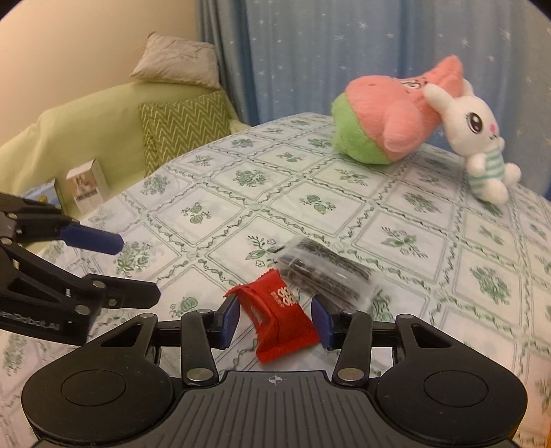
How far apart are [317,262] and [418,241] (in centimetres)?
11.6

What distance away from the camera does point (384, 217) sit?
0.841 feet

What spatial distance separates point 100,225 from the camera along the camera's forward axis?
0.267 metres

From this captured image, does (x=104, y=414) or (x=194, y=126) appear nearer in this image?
(x=104, y=414)

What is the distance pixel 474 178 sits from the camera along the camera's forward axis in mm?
274

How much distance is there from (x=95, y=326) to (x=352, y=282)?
206mm

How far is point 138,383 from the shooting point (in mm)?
49

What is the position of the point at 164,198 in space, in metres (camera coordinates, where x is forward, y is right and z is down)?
(0.303, -0.138, -0.051)

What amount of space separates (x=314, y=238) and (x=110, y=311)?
0.194 m

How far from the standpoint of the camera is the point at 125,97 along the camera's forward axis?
2.918ft

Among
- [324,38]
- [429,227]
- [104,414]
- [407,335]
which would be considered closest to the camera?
[104,414]

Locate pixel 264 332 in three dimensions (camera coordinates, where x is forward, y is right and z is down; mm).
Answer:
(147, -6, 56)

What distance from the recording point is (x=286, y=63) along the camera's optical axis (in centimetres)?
86.5

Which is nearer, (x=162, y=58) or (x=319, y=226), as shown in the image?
(x=319, y=226)

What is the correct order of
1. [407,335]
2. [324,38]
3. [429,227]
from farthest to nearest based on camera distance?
[324,38] > [429,227] > [407,335]

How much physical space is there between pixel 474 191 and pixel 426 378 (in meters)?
0.358

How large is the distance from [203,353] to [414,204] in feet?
0.950

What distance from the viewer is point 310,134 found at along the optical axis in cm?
45.7

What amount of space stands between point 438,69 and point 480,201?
0.671 ft

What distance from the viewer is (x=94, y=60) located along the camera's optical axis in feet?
2.651

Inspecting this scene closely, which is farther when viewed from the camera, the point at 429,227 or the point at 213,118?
the point at 213,118

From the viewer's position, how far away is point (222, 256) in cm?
22.6

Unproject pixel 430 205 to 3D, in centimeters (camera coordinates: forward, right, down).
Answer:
(27.3, 19.1, -4.1)
